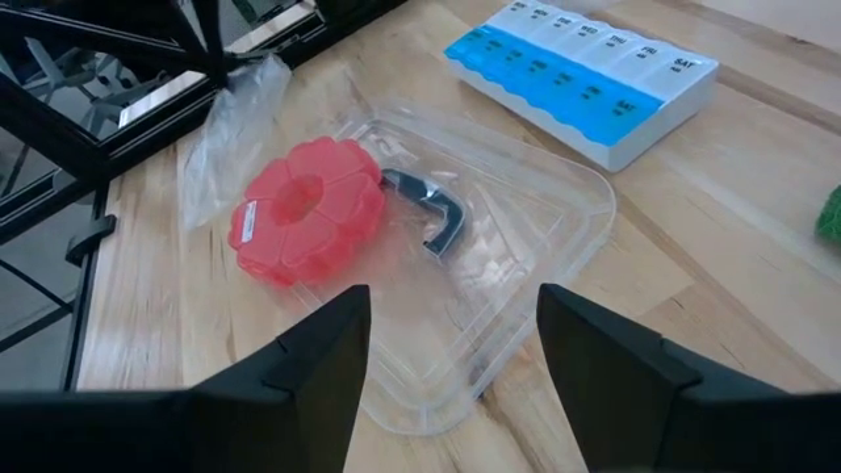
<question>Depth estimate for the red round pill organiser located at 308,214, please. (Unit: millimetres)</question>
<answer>306 mm from the camera.</answer>
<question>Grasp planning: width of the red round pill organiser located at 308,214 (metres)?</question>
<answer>roughly 0.122 m</answer>
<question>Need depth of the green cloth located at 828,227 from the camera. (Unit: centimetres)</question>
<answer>The green cloth located at 828,227 sits about 20.1 cm away.</answer>
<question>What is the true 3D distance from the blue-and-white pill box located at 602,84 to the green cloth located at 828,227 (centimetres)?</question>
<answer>My estimate is 14.5 cm.</answer>
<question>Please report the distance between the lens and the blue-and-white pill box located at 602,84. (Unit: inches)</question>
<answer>The camera is 11.1 in from the blue-and-white pill box located at 602,84.</answer>
